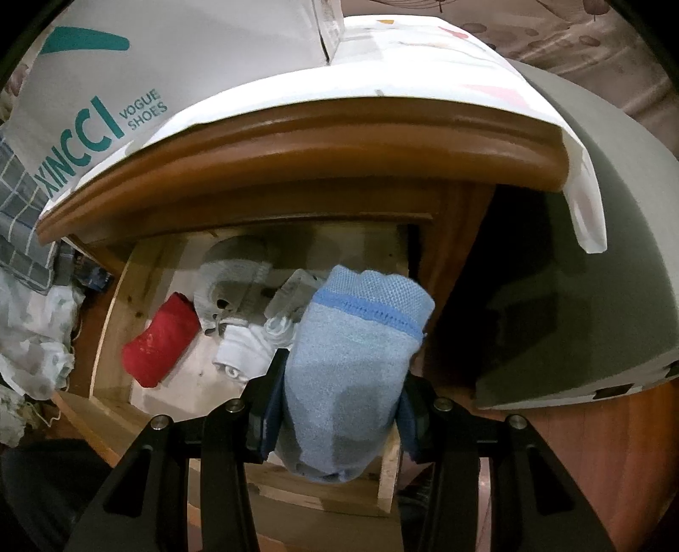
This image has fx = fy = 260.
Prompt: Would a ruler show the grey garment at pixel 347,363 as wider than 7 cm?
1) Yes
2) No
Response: 2

